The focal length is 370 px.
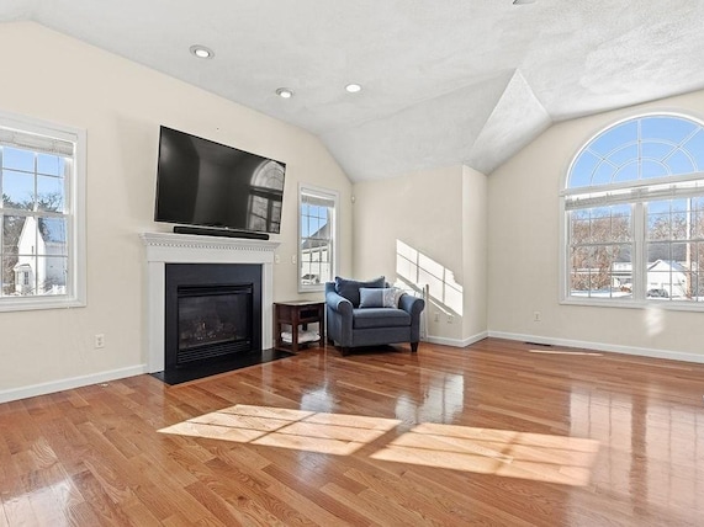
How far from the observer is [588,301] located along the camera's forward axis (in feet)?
16.6

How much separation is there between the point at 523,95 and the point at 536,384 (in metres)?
3.16

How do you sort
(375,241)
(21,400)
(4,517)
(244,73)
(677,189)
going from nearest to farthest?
(4,517) → (21,400) → (244,73) → (677,189) → (375,241)

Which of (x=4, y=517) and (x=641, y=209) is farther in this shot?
(x=641, y=209)

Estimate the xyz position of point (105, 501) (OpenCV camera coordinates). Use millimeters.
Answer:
(-1129, 1092, 1661)

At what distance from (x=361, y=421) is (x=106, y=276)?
105 inches

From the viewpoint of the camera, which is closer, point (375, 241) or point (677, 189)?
point (677, 189)

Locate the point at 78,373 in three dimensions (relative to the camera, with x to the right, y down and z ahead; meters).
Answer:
(-2.42, 0.97, 3.19)

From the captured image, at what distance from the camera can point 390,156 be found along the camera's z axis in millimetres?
5488

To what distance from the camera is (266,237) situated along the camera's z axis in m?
4.75

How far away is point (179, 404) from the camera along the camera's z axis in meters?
2.84

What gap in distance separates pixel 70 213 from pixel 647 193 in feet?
20.6

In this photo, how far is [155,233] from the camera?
3.56 meters

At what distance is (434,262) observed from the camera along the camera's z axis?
213 inches

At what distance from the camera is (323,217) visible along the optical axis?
583 centimetres

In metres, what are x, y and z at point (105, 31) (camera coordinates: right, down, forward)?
(-2.09, -1.97, 3.08)

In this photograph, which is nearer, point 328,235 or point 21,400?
point 21,400

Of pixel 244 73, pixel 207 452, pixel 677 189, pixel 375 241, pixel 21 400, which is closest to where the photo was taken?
pixel 207 452

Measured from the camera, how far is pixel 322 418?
267cm

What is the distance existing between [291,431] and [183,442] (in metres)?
0.66

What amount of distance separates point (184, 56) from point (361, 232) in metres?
3.54

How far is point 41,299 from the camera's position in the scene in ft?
9.94

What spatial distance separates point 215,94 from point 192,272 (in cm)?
207
